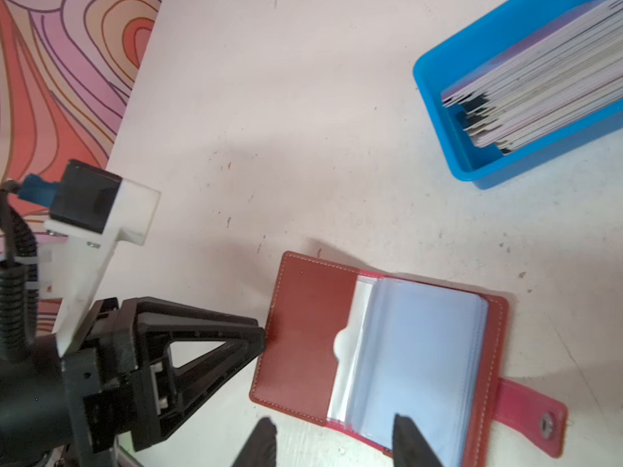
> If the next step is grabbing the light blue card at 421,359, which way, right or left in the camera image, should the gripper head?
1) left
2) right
2
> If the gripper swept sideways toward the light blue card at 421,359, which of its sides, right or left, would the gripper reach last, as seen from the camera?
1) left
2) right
2
